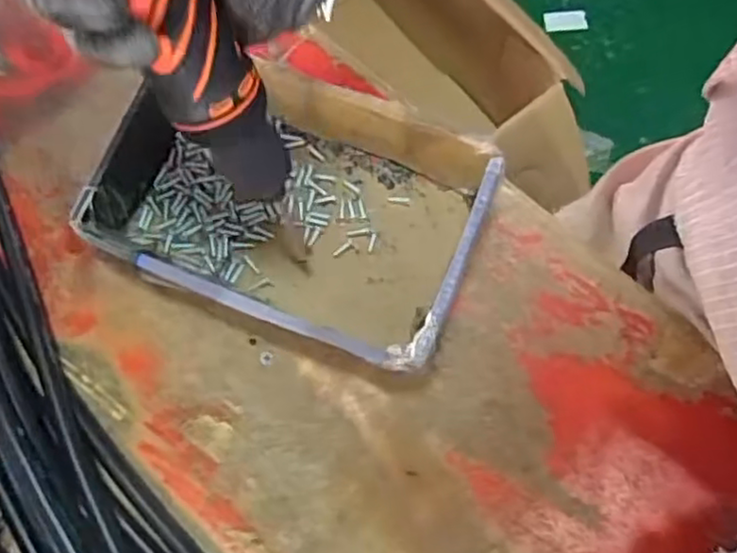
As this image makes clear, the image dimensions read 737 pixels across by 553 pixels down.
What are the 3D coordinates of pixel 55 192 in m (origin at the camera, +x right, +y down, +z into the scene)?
(-0.193, -0.052, 0.407)

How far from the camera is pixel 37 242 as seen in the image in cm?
39.7

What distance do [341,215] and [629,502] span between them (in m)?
0.223

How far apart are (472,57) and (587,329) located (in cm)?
81.7

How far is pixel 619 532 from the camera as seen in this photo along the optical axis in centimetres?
34.4

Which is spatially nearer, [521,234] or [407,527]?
[407,527]

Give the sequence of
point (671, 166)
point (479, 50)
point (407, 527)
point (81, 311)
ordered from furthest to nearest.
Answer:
point (479, 50) > point (671, 166) > point (81, 311) > point (407, 527)

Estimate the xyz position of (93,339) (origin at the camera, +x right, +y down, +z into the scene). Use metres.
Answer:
(-0.160, 0.037, 0.384)

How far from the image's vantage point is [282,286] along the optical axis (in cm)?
38.2

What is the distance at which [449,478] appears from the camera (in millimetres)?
356

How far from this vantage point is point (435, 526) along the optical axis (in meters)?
0.350

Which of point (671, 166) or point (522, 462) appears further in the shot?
point (671, 166)

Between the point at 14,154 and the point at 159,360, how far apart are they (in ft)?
0.539

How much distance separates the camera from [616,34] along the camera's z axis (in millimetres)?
1338

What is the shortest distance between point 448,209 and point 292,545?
0.208 m

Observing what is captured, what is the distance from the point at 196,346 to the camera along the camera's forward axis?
382mm

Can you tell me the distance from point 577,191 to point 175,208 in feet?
2.582

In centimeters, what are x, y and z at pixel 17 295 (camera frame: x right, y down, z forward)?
(-20.6, 1.1, 38.7)

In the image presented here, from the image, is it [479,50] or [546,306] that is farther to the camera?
[479,50]

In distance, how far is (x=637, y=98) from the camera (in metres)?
1.221

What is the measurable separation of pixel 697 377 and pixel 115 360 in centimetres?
32.9

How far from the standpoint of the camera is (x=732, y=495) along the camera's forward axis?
0.345 meters

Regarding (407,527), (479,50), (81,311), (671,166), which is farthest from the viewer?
(479,50)
